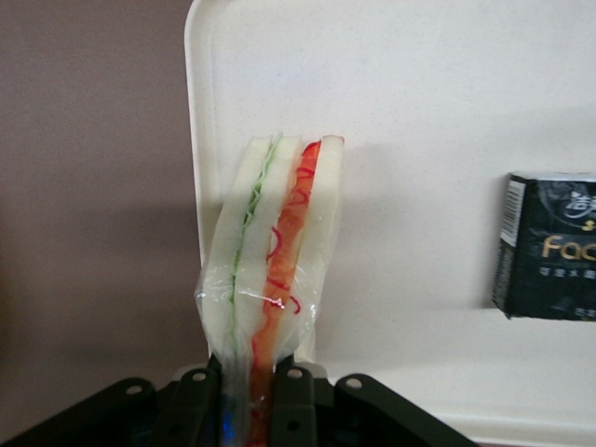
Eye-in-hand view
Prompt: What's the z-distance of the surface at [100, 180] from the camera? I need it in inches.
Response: That's 8.9 inches.

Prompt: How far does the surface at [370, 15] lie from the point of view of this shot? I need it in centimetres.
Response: About 18.5 centimetres from the camera.

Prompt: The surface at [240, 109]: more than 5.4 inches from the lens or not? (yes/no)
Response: yes

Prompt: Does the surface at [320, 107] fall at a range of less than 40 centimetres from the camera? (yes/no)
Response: yes

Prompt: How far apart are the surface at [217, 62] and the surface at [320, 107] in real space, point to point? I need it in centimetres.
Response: The distance is about 6.2 centimetres.

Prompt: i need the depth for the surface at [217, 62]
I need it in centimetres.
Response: Around 19.9 centimetres.

